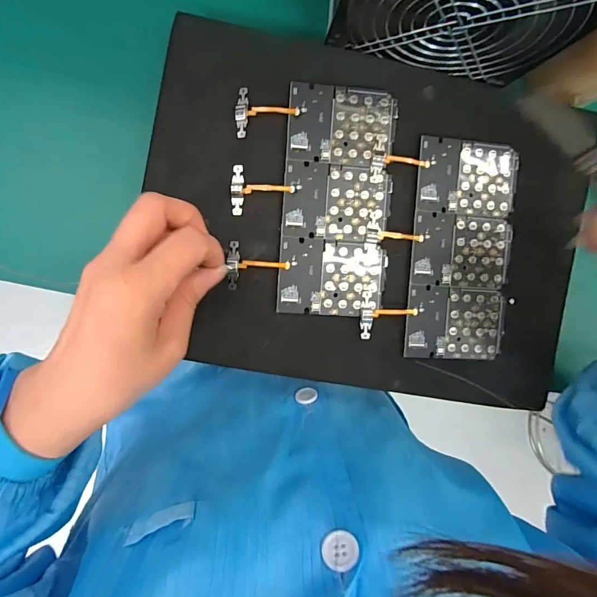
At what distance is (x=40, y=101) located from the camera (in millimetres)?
472

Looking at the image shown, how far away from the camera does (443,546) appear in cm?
23.5

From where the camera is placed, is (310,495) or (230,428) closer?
(310,495)

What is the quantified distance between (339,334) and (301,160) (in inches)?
5.20

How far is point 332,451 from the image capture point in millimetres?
290

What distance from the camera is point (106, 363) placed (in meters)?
0.184

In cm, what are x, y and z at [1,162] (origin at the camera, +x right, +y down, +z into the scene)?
(-40.2, -18.5, 46.4)

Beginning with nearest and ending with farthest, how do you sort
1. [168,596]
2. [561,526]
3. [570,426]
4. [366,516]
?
[168,596] < [366,516] < [570,426] < [561,526]

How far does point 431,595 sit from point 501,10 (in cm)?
32.2

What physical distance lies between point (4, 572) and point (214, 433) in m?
0.145

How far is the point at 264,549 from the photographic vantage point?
0.212 metres

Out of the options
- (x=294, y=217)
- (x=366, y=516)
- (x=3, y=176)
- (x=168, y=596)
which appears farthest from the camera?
(x=3, y=176)

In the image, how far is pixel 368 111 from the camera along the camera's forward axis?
10.65 inches

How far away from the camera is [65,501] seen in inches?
8.35

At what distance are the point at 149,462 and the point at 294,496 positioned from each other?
126 millimetres

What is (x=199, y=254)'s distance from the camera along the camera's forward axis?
196mm

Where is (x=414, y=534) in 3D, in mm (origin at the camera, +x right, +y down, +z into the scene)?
(65, 134, 238)

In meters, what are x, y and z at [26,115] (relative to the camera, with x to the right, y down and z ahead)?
(-0.374, -0.251, 0.466)

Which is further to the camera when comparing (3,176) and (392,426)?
(3,176)

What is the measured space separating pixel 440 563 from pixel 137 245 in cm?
23.6

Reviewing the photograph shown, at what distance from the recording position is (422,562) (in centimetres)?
22.6

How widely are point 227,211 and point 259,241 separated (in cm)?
3.2

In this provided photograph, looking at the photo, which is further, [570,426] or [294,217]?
[570,426]
